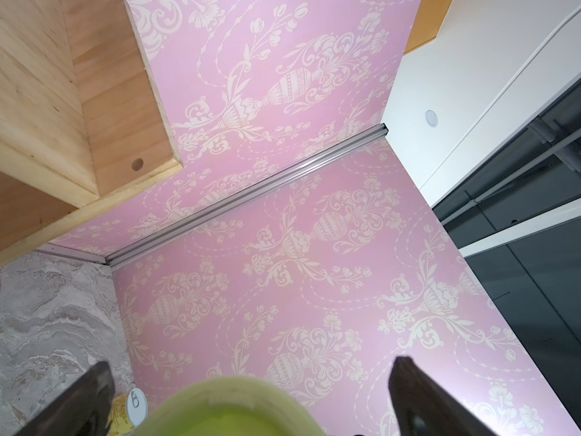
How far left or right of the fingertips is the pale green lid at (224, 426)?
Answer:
Estimate: 0.3 inches left.
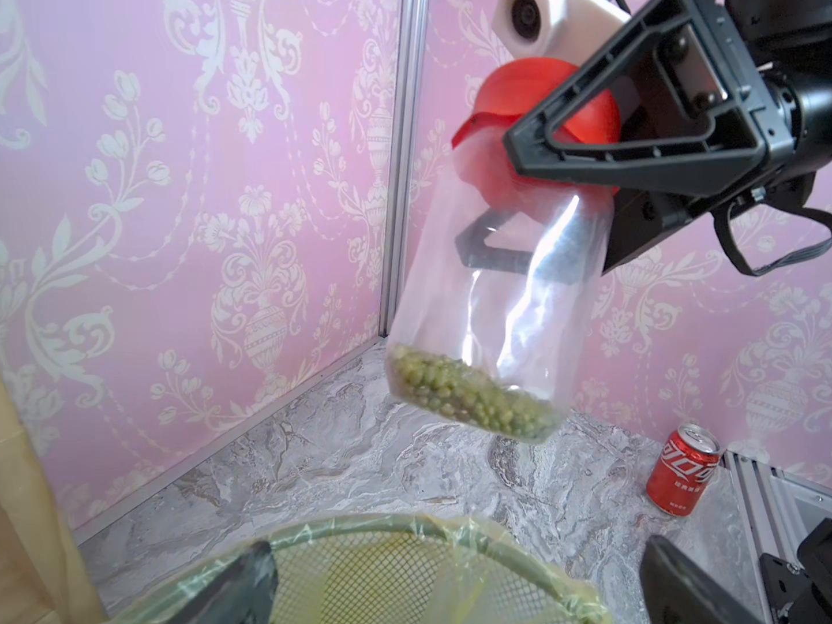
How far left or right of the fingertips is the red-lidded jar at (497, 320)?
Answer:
Estimate: 0.5 inches right.
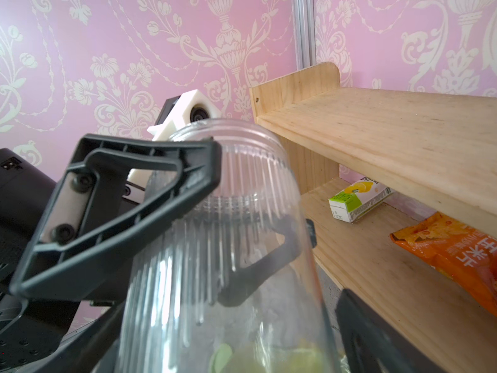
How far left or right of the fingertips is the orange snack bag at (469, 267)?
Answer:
Estimate: 11.7 inches right.
